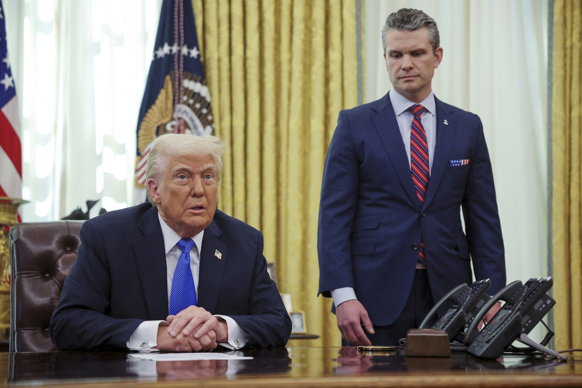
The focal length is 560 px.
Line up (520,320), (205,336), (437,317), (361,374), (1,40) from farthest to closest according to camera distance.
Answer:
(1,40)
(437,317)
(205,336)
(520,320)
(361,374)

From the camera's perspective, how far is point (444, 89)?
12.7 feet

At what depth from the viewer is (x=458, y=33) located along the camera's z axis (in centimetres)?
388

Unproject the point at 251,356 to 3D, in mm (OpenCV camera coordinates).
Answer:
(-82, 339, 1175)

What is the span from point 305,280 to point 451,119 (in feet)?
5.86

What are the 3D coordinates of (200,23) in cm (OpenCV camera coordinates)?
(-58, -110, 363)

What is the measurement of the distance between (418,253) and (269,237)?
1.72 meters

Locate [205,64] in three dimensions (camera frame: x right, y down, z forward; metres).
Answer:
(-0.56, -0.85, 3.68)

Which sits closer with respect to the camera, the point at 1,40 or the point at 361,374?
the point at 361,374

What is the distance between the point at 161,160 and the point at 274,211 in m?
1.92

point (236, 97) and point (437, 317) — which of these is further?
point (236, 97)

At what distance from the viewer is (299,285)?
3.54m

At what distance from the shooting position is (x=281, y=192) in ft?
12.0

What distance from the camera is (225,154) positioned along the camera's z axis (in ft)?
11.8

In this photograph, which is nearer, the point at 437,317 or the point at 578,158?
the point at 437,317

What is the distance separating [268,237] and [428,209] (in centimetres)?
173

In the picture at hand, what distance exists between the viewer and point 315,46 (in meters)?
3.67

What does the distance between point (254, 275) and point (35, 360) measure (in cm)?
76

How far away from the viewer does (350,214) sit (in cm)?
201

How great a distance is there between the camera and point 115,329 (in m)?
1.42

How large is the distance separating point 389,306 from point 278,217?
181 centimetres

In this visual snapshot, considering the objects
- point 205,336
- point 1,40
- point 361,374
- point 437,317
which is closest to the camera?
point 361,374

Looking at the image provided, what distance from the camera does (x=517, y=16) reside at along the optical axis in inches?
154
